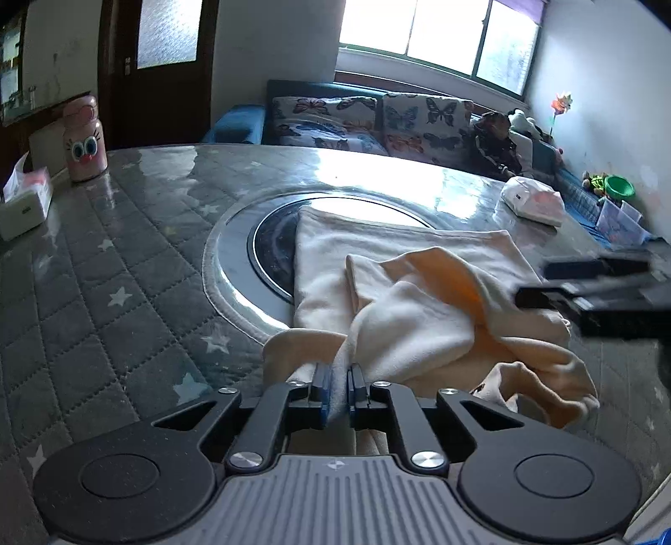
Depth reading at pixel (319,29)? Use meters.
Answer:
1.38 m
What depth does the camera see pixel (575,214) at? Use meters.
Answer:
1.65 m
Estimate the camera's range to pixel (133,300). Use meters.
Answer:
0.22 m
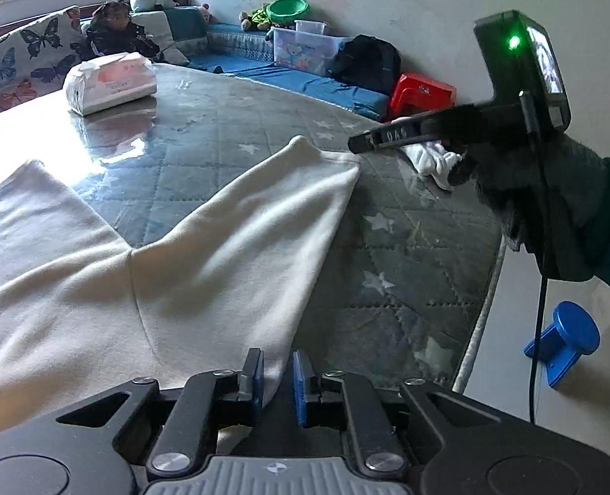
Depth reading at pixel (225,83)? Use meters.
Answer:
0.55 m
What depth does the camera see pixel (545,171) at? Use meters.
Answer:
0.19 m
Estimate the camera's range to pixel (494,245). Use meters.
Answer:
0.30 m
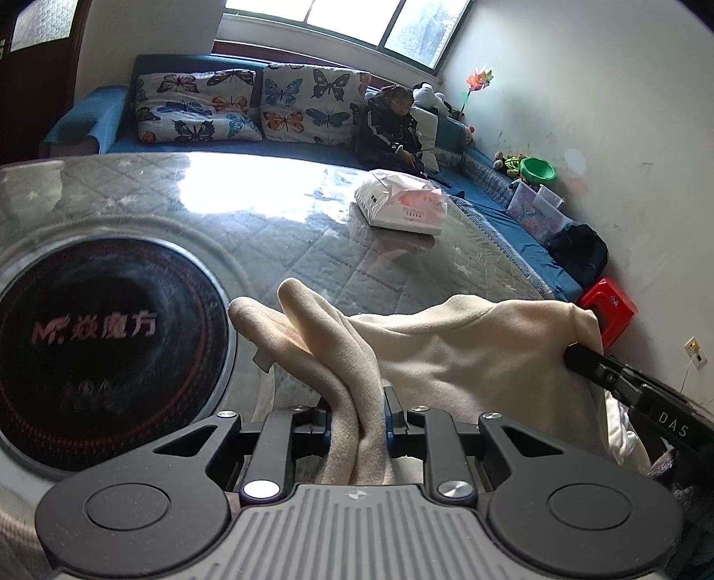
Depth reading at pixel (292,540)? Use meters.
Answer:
0.05 m
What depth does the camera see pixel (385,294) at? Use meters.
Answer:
0.34 m
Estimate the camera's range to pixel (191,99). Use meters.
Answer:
1.16 m
